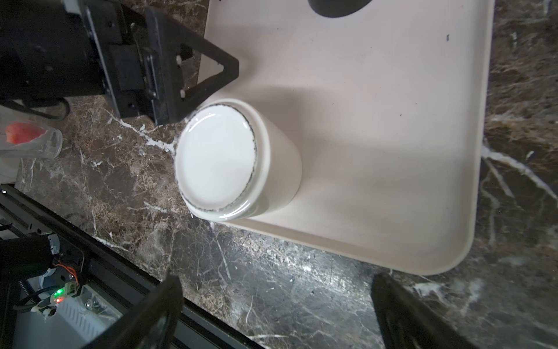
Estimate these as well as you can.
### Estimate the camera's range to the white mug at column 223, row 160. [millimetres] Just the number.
126

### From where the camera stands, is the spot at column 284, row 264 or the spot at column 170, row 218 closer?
spot at column 284, row 264

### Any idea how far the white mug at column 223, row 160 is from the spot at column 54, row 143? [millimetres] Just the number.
481

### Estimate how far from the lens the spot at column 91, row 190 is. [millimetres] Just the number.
330

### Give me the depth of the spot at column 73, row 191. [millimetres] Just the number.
351

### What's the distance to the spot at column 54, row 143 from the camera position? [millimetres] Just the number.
381

